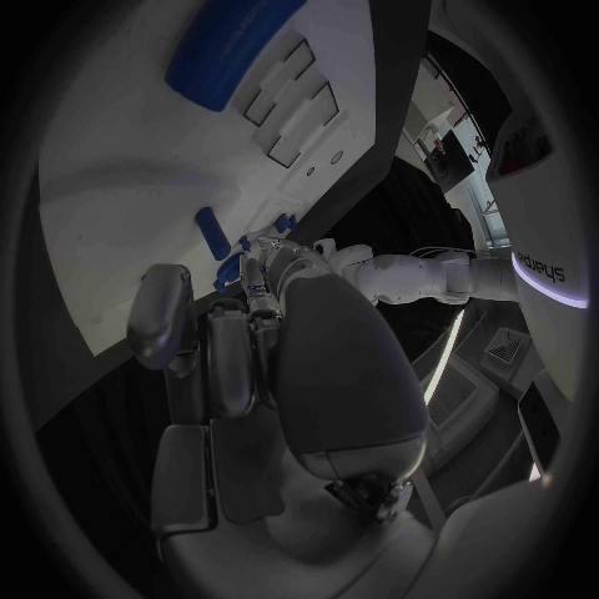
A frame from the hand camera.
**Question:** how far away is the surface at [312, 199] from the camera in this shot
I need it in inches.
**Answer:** 12.3 in

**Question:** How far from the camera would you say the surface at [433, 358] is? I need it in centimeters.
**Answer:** 200.0 cm

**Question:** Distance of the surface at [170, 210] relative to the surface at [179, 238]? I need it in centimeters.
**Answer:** 3.2 cm

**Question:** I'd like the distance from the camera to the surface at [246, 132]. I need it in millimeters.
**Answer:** 107 mm

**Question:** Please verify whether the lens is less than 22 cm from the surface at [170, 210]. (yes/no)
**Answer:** Yes

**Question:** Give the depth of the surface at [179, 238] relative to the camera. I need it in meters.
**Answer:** 0.127 m

